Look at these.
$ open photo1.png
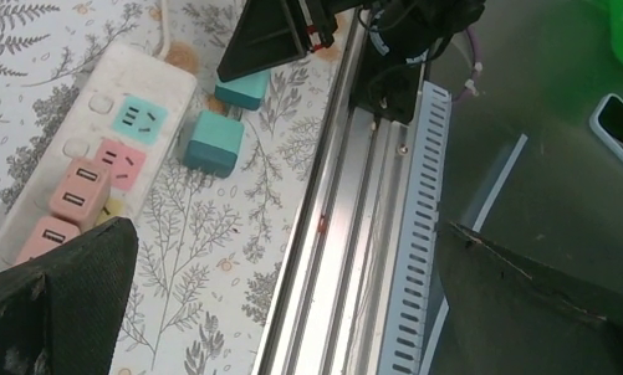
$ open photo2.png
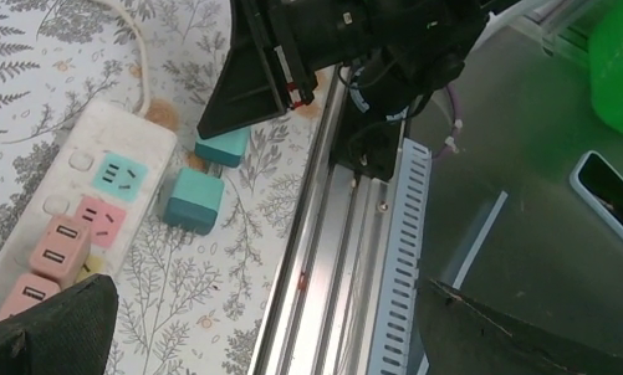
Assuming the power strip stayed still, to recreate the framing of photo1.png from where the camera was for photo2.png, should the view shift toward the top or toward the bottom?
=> toward the bottom
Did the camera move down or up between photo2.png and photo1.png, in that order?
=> down
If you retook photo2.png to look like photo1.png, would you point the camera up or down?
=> down
